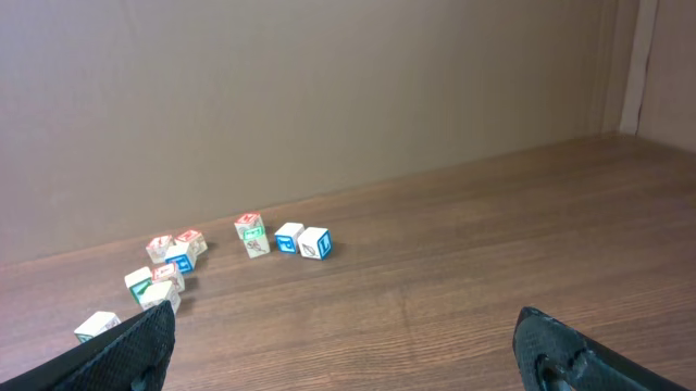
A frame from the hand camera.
Q1. Is the blue-edged cube @ [288, 234] less than 0.2 metres from the gripper's fingertips?
A1. no

Q2. Homework: in the wrist camera image, how far above or below the gripper axis is the plain white cube @ [88, 327] in metres?
A2. down 0.216

Q3. Should the TCP slide left or right to align with the plain white cube @ [88, 327]?
A3. left

Q4. How far to go forward till I'm level with the plain white cube @ [88, 327] in metres? Number only.
A4. 0.209

